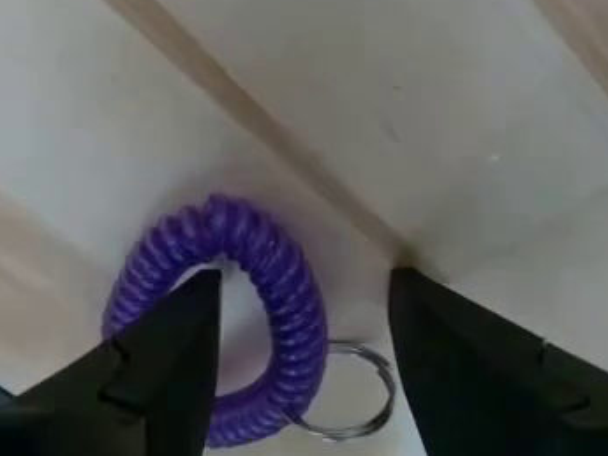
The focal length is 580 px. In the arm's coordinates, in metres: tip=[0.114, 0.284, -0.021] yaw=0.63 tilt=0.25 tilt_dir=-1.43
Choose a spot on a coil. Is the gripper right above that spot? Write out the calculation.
Coil: pixel (296, 335)
Spot straight below the gripper: (307, 292)
Gap right in the image ~ -0.002 m
Gap up in the image ~ 0.001 m
Image right, in the arm's axes = (cos(yaw), sin(yaw)) = (cos(0.63), sin(0.63)) = (0.808, 0.589)
Image up, in the arm's axes = (-sin(yaw), cos(yaw)) = (-0.589, 0.808)
Move = gap right * image right + gap up * image up = -0.002 * (0.808, 0.589) + 0.001 * (-0.589, 0.808) = (-0.002, 0.000) m
Target = tip + move = (0.114, 0.284) + (-0.002, 0.000) = (0.112, 0.284) m
Length of the move = sqrt((-0.002)**2 + 0.000**2) = 0.002 m
Lined up (within 0.02 m)? 0.002 < 0.02, so yes
